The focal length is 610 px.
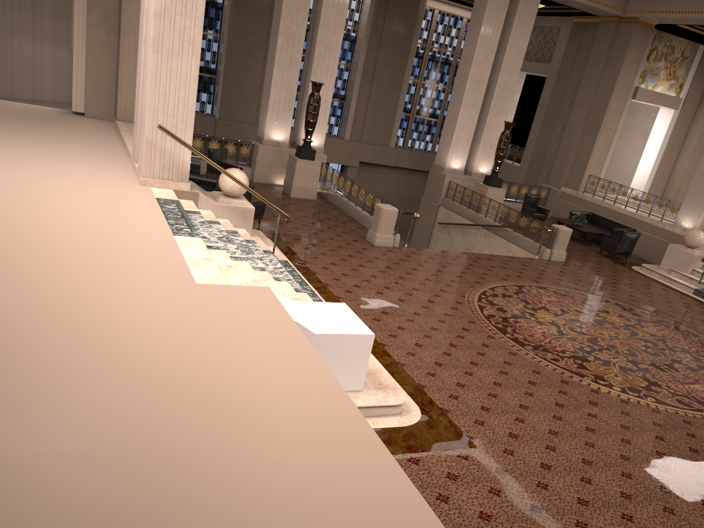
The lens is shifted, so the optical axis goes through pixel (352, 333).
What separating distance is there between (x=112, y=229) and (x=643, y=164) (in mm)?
20978

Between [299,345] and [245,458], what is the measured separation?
5.70ft

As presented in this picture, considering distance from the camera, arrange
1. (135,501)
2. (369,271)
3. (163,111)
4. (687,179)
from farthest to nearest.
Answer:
(687,179), (369,271), (163,111), (135,501)

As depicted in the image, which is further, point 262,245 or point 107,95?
point 107,95

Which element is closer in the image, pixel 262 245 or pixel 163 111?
pixel 163 111

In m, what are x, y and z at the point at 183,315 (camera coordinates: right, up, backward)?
(-1.48, 0.15, -5.31)

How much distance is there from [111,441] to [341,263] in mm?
7833

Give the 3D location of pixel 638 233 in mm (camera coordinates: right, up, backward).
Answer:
(7642, 2672, -16164)

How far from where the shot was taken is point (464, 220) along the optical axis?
17603mm

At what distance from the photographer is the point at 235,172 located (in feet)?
32.9

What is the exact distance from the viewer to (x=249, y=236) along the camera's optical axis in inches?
386

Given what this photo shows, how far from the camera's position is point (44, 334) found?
4520mm

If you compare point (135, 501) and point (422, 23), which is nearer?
point (135, 501)

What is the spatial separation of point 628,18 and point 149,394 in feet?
65.7

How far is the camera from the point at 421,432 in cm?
621

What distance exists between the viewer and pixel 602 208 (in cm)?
1893

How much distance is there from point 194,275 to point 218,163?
9440 millimetres

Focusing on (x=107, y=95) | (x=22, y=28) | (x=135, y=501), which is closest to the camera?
(x=135, y=501)

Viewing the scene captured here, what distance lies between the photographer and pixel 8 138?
10452 millimetres

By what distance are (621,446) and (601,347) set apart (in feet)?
10.8

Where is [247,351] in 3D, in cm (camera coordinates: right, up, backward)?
(-85, -15, -494)

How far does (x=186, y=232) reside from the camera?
298 inches

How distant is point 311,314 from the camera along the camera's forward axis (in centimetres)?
635
